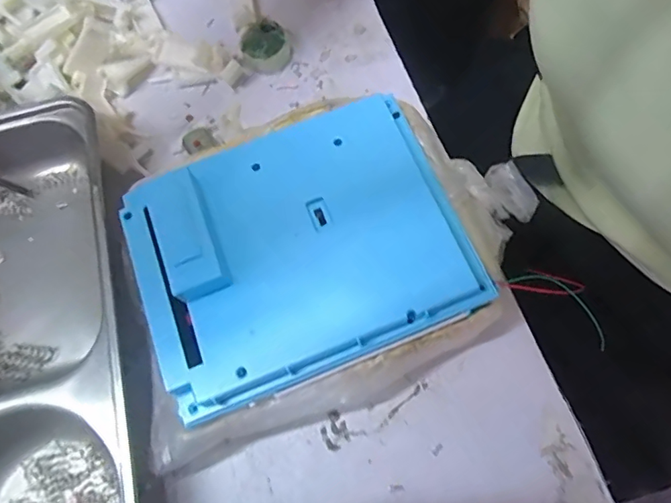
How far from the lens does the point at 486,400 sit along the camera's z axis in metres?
0.275

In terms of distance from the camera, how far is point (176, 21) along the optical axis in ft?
1.241

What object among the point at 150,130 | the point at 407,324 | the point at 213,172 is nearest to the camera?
the point at 407,324

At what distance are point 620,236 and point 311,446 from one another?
0.714ft

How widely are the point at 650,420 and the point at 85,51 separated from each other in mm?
455

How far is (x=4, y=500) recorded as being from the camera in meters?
0.271

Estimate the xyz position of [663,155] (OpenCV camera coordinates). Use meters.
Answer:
(0.137, -0.040, 0.205)

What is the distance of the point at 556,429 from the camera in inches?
10.45

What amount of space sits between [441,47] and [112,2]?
2.573ft

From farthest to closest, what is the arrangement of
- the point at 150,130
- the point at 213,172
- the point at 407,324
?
1. the point at 150,130
2. the point at 213,172
3. the point at 407,324

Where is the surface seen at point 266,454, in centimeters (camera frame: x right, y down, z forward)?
(-3.7, 10.9, 27.5)

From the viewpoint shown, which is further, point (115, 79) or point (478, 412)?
point (115, 79)

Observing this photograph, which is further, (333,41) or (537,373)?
(333,41)

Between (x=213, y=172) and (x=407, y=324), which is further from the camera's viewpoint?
(x=213, y=172)

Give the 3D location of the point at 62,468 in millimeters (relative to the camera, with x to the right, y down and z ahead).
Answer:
(-144, 114, 275)

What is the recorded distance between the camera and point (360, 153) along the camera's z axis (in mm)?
264

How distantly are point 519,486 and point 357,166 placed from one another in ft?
0.607

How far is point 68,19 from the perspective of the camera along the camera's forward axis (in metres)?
0.348

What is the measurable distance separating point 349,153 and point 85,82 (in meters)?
0.203

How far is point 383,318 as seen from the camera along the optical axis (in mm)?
234

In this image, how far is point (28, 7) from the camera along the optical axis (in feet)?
1.187

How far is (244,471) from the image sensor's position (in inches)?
10.81

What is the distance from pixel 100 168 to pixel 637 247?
0.316 m
